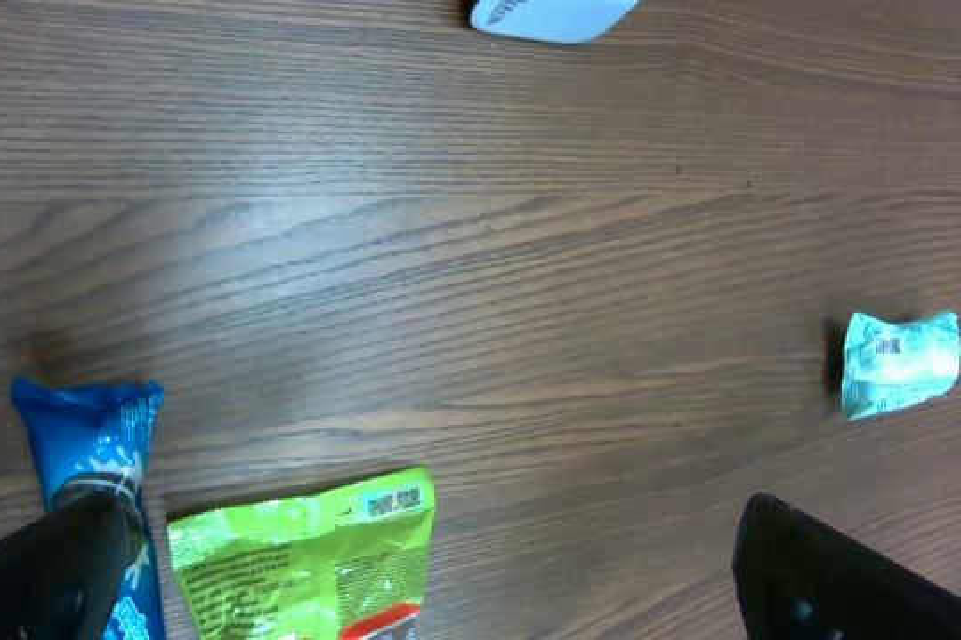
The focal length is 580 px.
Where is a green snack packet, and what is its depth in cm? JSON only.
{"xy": [299, 568], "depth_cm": 30.1}
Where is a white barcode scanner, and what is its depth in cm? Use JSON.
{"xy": [540, 25], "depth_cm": 33.1}
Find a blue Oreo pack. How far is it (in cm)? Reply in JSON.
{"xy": [89, 424], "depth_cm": 25.0}
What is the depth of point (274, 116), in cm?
30.0
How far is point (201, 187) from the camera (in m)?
0.289
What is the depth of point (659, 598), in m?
0.417
